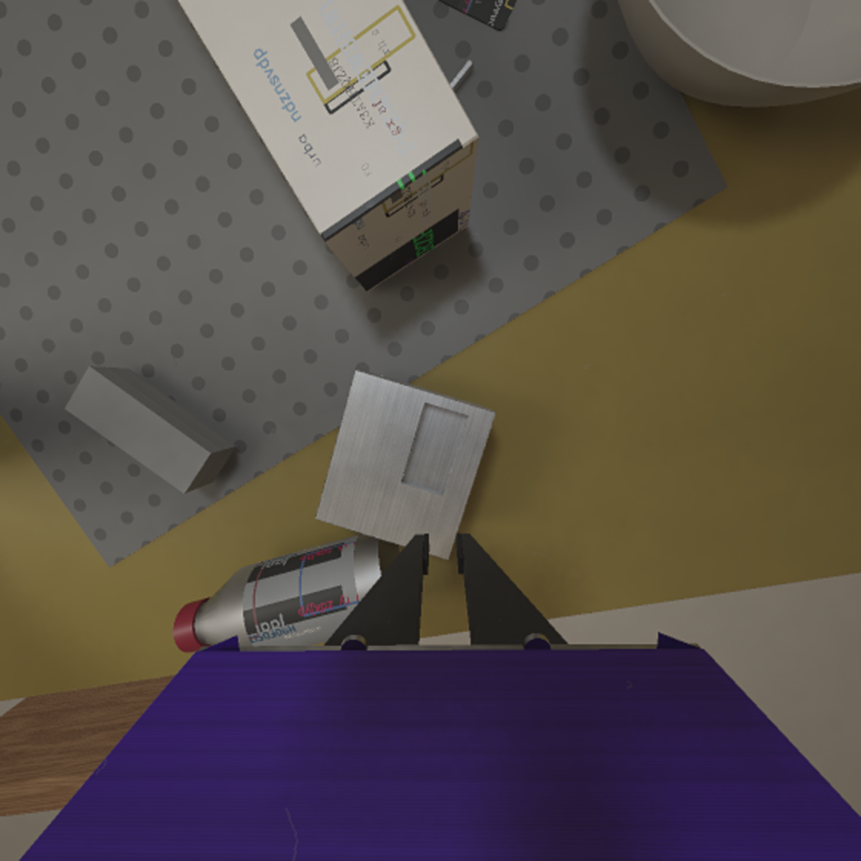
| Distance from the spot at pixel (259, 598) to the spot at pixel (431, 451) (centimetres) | 13.1 centimetres |
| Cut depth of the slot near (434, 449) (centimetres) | 0.5 centimetres |
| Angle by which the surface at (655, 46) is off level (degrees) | 64 deg |
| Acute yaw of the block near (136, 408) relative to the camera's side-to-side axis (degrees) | 36 deg |
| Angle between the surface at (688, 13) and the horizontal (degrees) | 0 deg |
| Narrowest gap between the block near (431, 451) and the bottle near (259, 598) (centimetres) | 0.8 centimetres |
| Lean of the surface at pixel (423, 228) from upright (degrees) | 0 deg |
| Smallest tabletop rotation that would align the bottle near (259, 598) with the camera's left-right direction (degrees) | 17 deg |
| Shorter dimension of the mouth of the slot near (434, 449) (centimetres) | 2.3 centimetres |
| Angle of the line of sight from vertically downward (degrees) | 7 deg |
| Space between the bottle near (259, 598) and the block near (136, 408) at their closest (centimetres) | 5.8 centimetres |
